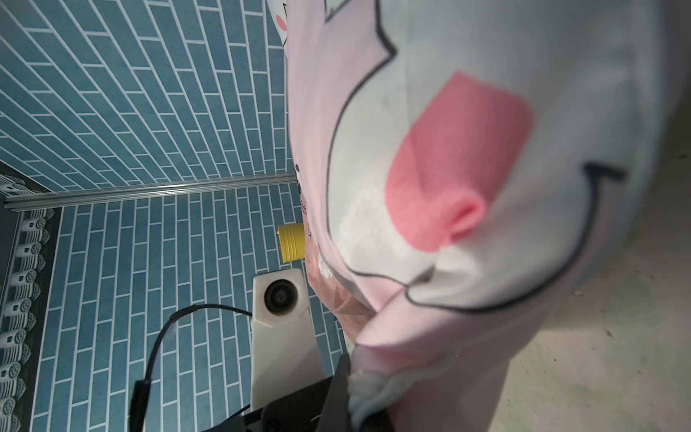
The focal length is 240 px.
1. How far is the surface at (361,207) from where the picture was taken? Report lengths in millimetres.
64 millimetres
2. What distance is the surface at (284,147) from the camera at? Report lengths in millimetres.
877 millimetres
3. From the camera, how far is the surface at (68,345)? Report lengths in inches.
26.4 inches
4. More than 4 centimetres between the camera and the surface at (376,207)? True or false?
true
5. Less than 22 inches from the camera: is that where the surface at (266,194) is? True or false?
false
